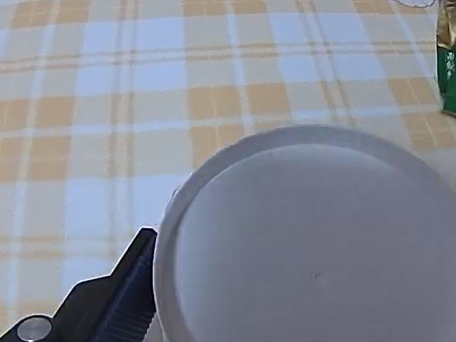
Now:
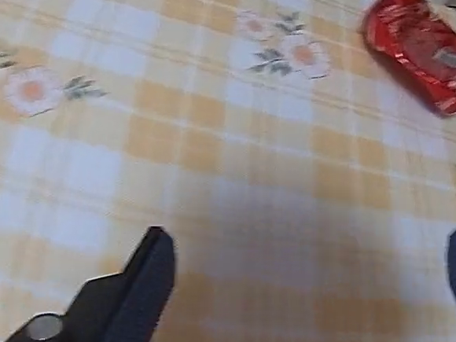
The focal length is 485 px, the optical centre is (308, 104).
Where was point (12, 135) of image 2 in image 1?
out of view
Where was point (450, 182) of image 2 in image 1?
out of view
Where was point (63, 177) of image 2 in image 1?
out of view
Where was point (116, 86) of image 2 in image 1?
out of view
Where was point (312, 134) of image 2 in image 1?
out of view
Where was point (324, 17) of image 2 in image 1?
out of view
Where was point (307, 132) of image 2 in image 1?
out of view
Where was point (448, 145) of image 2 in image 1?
out of view
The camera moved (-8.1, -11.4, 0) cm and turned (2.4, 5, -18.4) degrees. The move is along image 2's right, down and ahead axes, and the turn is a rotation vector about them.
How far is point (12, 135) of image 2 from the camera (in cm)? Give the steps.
In image 1: out of view, so can't triangulate
Depth by eye: about 20.4 cm
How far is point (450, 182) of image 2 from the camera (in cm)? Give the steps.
In image 1: out of view, so can't triangulate
Depth by eye: about 31.8 cm
